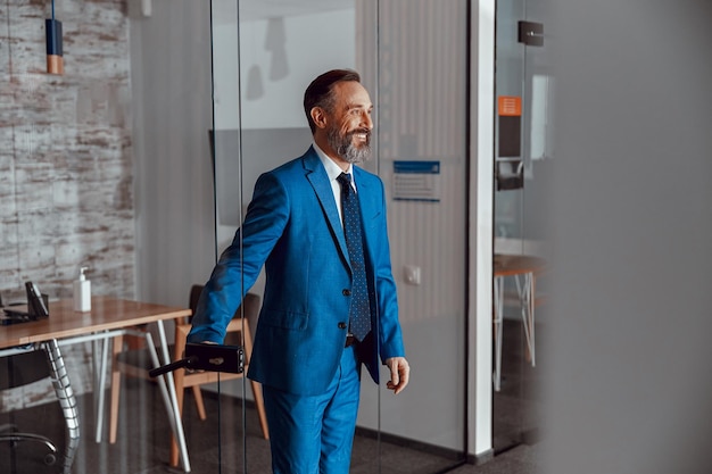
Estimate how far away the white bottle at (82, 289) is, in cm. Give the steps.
Opposite edges: (82, 266), (82, 312)
Actual size: about 13.4 cm
Size in pixels = 312 - 266 = 46 px
Focal length: about 800 px
Distance from the camera = focal length * actual size / size in pixels = 800 * 13.4 / 46 = 233.0 cm
